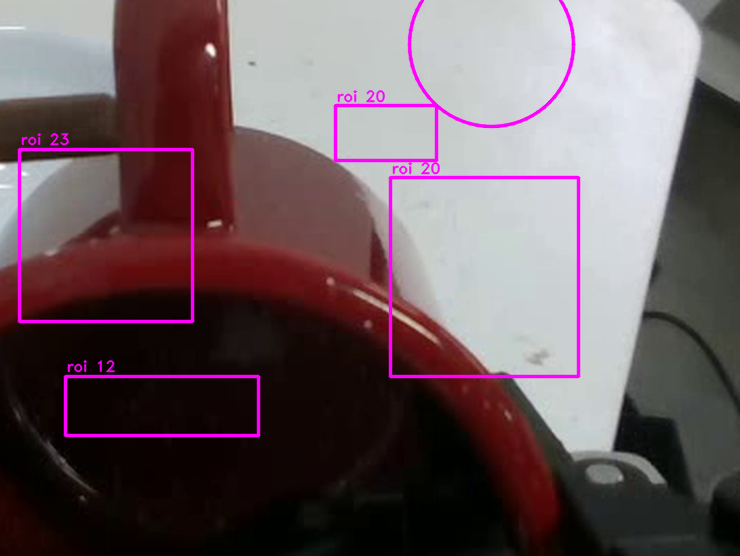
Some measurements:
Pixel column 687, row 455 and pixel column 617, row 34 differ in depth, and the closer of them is pixel column 617, row 34.
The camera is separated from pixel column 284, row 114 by 63 cm.
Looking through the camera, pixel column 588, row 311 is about 64 cm away.
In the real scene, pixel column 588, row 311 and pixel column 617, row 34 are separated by 21 cm, point to point.
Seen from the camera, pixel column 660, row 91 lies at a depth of 75 cm.
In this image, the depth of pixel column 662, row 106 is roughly 74 cm.
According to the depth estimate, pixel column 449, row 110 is 67 cm from the camera.
